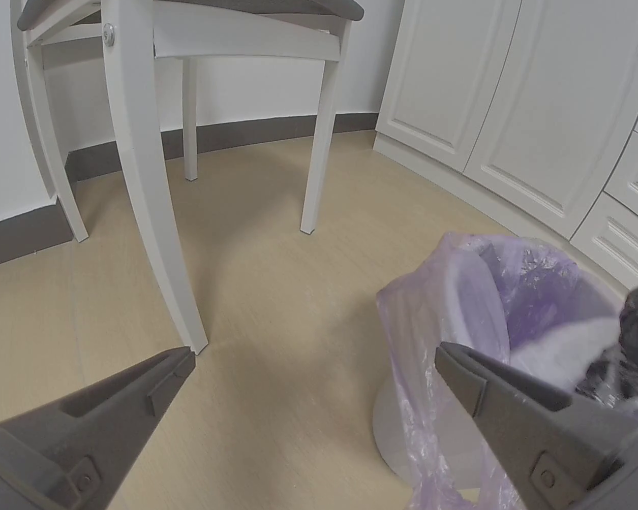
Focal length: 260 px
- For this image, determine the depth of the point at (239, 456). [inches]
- about 10.4 inches
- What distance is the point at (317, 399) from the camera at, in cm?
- about 33.3 centimetres
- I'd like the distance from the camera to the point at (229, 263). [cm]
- about 47.6 centimetres
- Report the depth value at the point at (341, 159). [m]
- about 0.919 metres
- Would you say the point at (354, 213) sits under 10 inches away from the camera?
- no
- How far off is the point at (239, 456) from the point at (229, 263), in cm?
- about 31.7 centimetres
